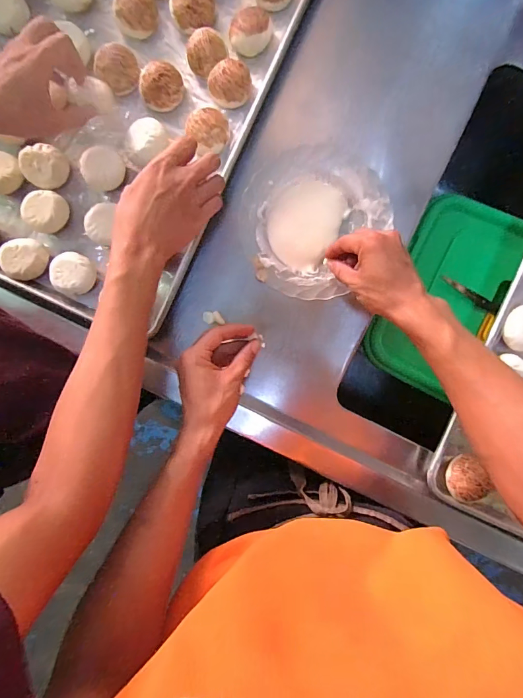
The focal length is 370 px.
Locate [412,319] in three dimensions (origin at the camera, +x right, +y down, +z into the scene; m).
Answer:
(0.148, -0.029, 0.365)

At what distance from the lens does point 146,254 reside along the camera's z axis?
0.36 m

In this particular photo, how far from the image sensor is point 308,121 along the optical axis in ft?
1.65

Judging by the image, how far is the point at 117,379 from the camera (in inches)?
13.18

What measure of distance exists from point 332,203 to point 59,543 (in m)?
0.46

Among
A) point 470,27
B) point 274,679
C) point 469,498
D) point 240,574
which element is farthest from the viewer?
point 470,27

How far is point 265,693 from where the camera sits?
215 millimetres

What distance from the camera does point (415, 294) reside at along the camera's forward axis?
1.220 feet

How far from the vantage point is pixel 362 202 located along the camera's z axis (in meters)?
0.47

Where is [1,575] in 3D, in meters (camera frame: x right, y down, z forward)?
(-0.159, 0.138, 0.228)

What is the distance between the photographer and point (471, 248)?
544 millimetres

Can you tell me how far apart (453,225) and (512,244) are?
0.08 metres

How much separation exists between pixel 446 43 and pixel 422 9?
0.186 ft

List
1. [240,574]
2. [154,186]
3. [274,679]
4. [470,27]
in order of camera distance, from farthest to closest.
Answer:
[470,27], [154,186], [240,574], [274,679]

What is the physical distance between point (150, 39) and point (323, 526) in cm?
64.1

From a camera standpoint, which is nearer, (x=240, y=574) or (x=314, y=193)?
(x=240, y=574)

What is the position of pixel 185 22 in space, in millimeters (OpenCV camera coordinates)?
(-97, -420, 481)

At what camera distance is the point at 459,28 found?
52.6 cm

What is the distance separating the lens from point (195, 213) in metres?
0.39

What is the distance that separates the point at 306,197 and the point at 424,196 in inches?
6.28

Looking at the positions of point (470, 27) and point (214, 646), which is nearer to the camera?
point (214, 646)

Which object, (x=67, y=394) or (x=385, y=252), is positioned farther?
(x=385, y=252)
